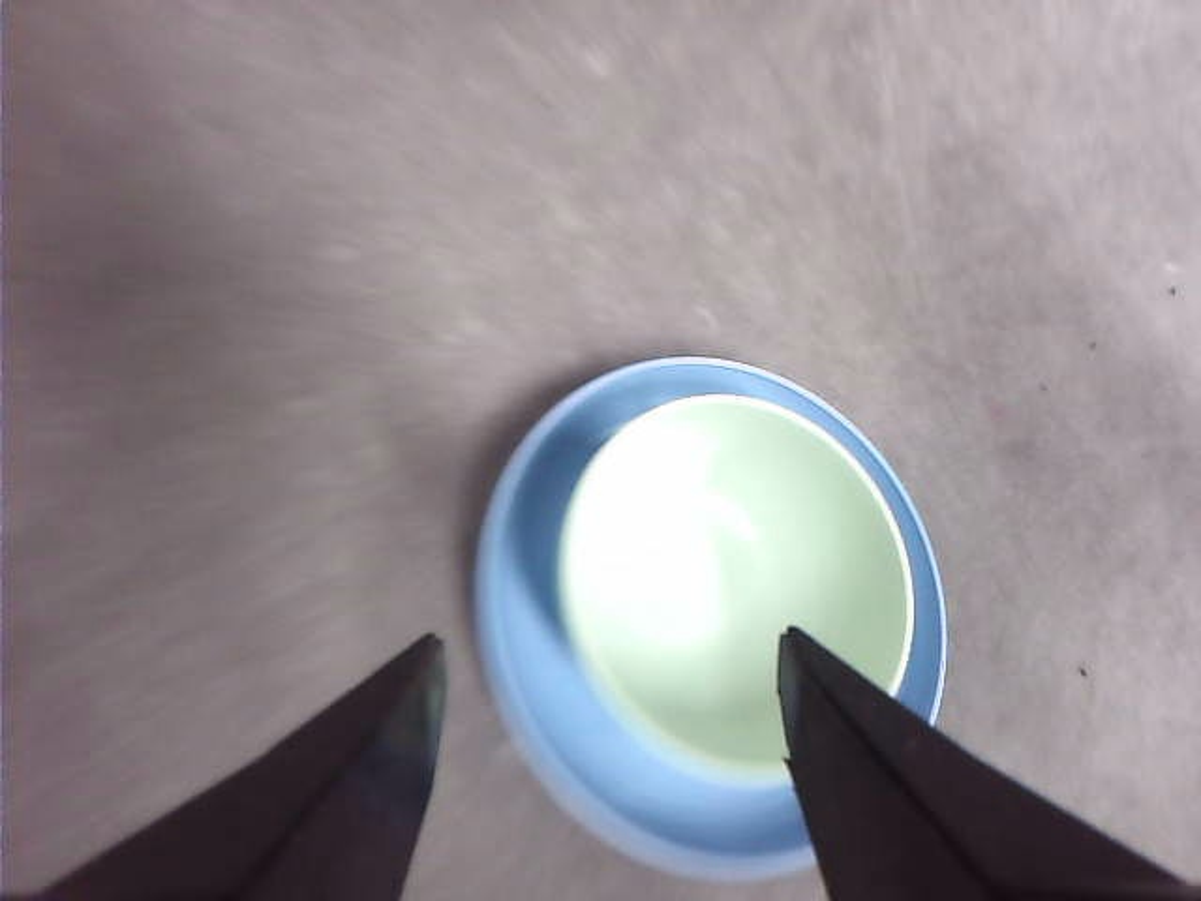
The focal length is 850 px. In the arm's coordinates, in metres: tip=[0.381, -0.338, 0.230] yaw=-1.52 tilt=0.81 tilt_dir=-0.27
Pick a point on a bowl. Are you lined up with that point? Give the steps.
Bowl: pixel (736, 577)
Where the gripper would land if lowered straight down: (435, 753)
Error right in the picture ≈ 0.121 m
Error up in the picture ≈ 0.071 m
Picture right, in the arm's axes = (cos(yaw), sin(yaw)) = (cos(-1.52), sin(-1.52)) = (0.051, -0.999)
Picture up, in the arm's axes = (-sin(yaw), cos(yaw)) = (0.999, 0.051)
Move = error right × picture right + error up × picture up = 0.121 × (0.051, -0.999) + 0.071 × (0.999, 0.051) = (0.077, -0.117) m
New position = tip + move = (0.381, -0.338) + (0.077, -0.117) = (0.458, -0.455) m
Length of the move = √(0.077² + (-0.117)²) = 0.140 m
Lined up (within 0.02 m)? 0.140 ≥ 0.02, so no
